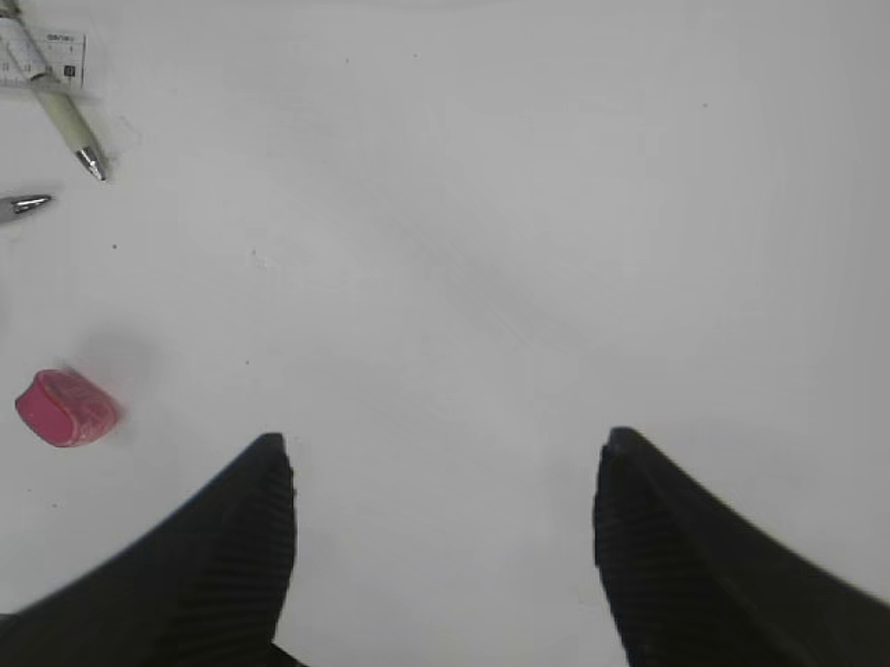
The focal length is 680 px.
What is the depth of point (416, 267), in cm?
34.7
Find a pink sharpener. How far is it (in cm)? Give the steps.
Pixel: (64, 407)
Edge pixels: (32, 383), (101, 437)
Size in the image = sqrt((101 - 32)**2 + (437 - 383)**2) = 88 px
Actual size ~ 3.9 cm
Distance = focal length * actual size / size in the image = 680 * 3.9 / 88 = 30.1 cm
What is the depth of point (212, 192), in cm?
34.1
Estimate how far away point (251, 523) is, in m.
0.095
